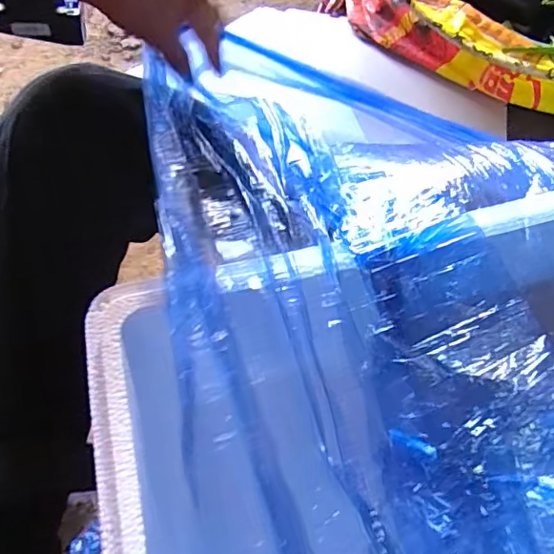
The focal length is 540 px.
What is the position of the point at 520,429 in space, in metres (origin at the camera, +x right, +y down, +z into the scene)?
(0.143, 0.088, 0.315)

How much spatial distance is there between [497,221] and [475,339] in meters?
0.088

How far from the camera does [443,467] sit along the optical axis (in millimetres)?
325

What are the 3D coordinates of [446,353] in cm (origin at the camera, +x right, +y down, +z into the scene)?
(10.8, 4.7, 33.8)

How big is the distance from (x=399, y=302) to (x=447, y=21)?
0.513m

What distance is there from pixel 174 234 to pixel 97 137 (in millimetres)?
125

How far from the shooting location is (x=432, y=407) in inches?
13.13

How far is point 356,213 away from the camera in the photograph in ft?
1.258

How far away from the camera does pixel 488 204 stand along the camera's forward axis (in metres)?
0.372

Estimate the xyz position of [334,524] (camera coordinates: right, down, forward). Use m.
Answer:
(0.034, 0.135, 0.319)

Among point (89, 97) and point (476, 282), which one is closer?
point (476, 282)

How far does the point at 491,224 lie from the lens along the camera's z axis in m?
0.363

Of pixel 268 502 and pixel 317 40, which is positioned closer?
pixel 268 502

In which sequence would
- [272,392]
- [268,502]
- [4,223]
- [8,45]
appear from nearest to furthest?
[268,502], [272,392], [4,223], [8,45]

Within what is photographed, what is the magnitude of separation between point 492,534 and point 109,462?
22.0 centimetres

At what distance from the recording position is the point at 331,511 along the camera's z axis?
32.2cm

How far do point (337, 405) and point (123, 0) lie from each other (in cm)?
30.9

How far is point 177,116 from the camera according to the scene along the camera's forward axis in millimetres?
431

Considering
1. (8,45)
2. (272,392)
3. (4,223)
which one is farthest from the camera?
(8,45)

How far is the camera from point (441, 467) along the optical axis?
12.78 inches

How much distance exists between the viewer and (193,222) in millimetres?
356

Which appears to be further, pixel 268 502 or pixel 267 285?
pixel 267 285

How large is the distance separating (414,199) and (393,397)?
13.6cm
